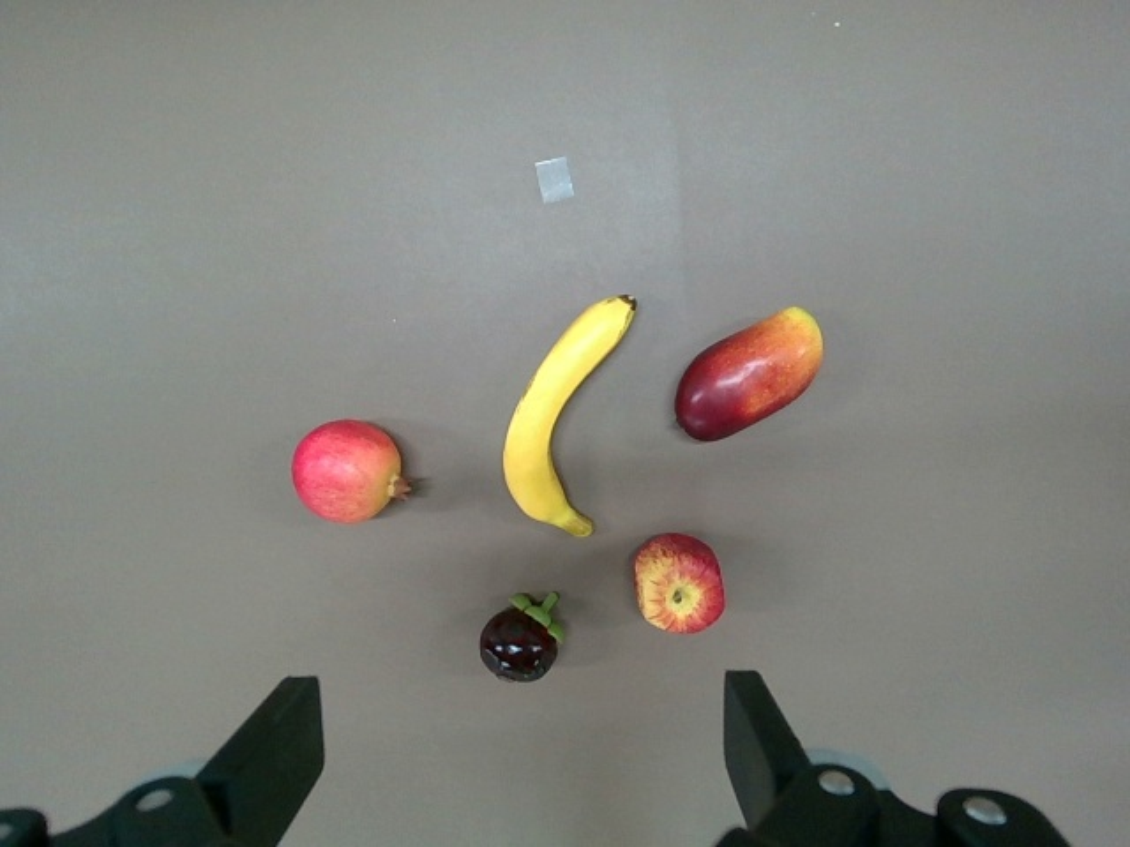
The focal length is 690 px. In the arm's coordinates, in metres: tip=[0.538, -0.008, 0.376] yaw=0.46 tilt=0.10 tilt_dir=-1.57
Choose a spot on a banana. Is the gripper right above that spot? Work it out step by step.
Banana: pixel (551, 415)
Going straight down, the gripper lands at: (580, 422)
Gap right in the image ≈ -0.020 m
Gap up in the image ≈ 0.011 m
Image right, in the arm's axes = (cos(yaw), sin(yaw)) = (cos(0.46), sin(0.46)) = (0.896, 0.444)
Image up, in the arm's axes = (-sin(yaw), cos(yaw)) = (-0.444, 0.896)
Move = gap right × image right + gap up × image up = -0.020 × (0.896, 0.444) + 0.011 × (-0.444, 0.896) = (-0.023, 0.001) m
New position = tip + move = (0.538, -0.008) + (-0.023, 0.001) = (0.515, -0.007) m
Length of the move = √((-0.023)² + 0.001²) = 0.023 m
Lined up (within 0.02 m)? 0.023 ≥ 0.02, so no
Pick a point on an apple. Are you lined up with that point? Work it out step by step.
Apple: pixel (680, 584)
Going straight down, the gripper lands at: (580, 422)
Gap right in the image ≈ 0.073 m
Gap up in the image ≈ -0.109 m
Image right, in the arm's axes = (cos(yaw), sin(yaw)) = (cos(0.46), sin(0.46)) = (0.896, 0.444)
Image up, in the arm's axes = (-sin(yaw), cos(yaw)) = (-0.444, 0.896)
Move = gap right × image right + gap up × image up = 0.073 × (0.896, 0.444) + (-0.109) × (-0.444, 0.896) = (0.114, -0.065) m
New position = tip + move = (0.538, -0.008) + (0.114, -0.065) = (0.652, -0.073) m
Length of the move = √(0.114² + (-0.065)²) = 0.131 m
Lined up (within 0.02 m)? 0.131 ≥ 0.02, so no
